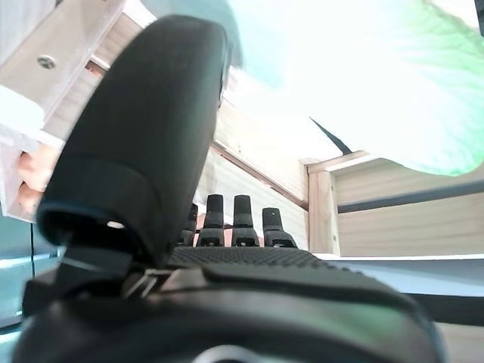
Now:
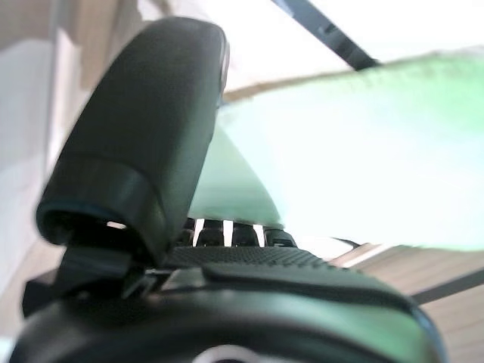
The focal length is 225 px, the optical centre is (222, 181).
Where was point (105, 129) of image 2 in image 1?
on the gripper
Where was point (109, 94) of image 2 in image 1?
on the gripper
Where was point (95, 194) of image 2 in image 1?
on the gripper
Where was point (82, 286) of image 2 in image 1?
on the gripper
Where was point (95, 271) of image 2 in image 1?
on the gripper
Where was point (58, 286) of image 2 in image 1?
on the gripper
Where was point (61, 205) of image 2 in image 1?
on the gripper
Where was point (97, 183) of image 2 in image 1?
on the gripper
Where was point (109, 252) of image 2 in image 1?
on the gripper
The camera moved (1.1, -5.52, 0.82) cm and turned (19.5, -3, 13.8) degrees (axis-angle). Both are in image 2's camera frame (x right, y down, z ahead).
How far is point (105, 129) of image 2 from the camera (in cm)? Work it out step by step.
Match in image 1: it moves with the camera, so can't triangulate
Estimated depth ≈ 5.5 cm
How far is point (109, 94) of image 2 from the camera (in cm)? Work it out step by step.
Match in image 1: it moves with the camera, so can't triangulate
Estimated depth ≈ 5.9 cm
